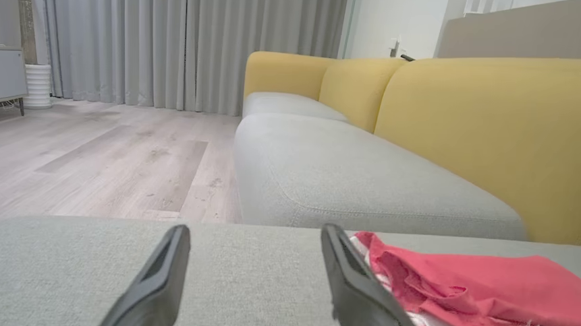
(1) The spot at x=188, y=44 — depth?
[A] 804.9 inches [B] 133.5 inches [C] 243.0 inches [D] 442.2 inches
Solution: B
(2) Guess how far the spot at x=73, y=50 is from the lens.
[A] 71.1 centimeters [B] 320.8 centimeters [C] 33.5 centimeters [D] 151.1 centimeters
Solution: B
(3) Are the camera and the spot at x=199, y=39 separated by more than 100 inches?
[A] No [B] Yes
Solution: B
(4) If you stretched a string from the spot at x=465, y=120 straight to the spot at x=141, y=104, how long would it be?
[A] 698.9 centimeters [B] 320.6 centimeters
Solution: B
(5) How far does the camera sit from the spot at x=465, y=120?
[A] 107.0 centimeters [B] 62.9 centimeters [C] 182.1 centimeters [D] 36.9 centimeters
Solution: A
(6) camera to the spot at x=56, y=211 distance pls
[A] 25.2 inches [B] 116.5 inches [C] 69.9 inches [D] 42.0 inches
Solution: D
